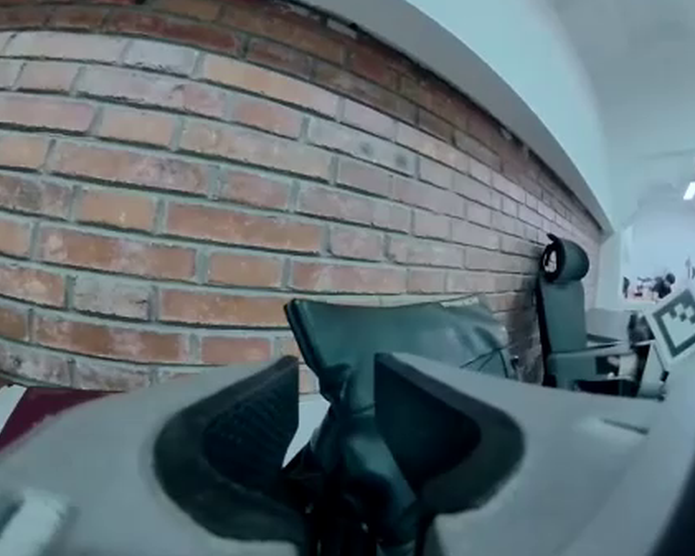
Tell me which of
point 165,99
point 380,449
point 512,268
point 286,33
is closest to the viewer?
point 380,449

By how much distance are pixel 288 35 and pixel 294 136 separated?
0.195 metres

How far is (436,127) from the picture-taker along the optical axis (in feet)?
1.586

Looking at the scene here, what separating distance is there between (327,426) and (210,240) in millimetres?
285

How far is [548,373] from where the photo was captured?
649 mm

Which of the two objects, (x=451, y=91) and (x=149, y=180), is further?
(x=451, y=91)

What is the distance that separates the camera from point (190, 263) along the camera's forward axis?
0.978 feet

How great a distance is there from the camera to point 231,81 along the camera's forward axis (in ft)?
0.906

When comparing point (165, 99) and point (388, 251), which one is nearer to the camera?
point (165, 99)

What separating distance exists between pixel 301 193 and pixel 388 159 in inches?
7.52

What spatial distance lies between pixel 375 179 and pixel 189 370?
0.431m

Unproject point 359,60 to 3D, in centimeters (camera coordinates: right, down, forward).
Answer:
(2.6, -41.2, 36.6)

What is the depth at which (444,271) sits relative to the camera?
21.31 inches

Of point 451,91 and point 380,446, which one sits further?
point 451,91

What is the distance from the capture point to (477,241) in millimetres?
597

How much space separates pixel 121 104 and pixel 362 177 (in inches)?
15.36

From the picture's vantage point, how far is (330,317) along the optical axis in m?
0.140

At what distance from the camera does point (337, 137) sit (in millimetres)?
374

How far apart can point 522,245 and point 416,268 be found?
515 mm

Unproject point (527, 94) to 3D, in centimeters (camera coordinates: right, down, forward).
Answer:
(46.6, -44.5, 44.8)

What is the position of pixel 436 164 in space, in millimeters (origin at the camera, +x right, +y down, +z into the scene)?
(199, -246, 494)

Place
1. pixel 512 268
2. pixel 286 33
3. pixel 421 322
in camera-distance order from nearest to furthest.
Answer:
pixel 421 322 → pixel 286 33 → pixel 512 268

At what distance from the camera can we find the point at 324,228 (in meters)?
0.386
